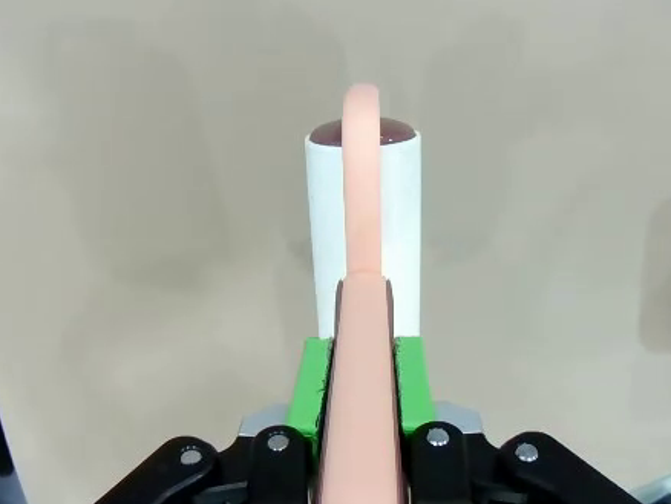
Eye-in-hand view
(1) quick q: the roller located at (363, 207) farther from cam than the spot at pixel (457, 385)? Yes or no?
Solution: No
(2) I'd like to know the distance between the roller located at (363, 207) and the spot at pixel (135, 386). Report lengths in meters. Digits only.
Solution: 0.213
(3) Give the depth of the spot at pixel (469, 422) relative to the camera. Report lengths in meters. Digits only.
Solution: 0.116
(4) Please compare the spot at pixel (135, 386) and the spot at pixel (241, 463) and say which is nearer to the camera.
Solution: spot at pixel (241, 463)
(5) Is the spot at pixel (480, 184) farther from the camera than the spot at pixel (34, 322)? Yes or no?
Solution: Yes
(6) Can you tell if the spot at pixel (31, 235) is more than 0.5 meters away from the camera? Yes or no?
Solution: No
